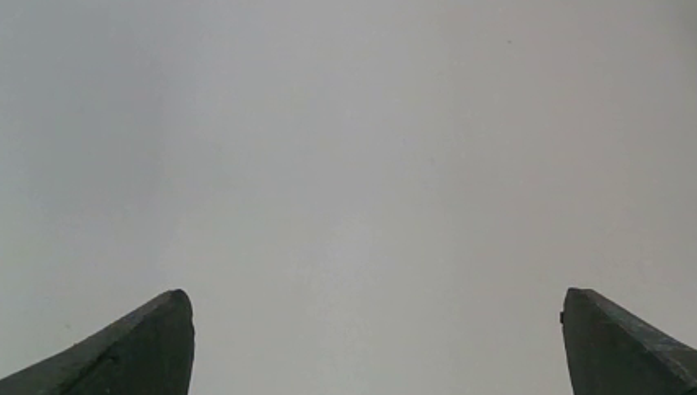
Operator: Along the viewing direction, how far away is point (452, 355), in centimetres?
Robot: I'd estimate 38.9 centimetres.
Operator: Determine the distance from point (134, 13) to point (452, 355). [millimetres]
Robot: Around 259 millimetres.
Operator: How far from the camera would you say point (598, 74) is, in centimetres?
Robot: Looks like 49.1 centimetres.
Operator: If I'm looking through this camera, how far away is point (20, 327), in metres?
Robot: Estimated at 0.331 metres.
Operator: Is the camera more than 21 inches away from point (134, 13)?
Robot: No.
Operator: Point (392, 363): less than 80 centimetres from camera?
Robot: Yes.
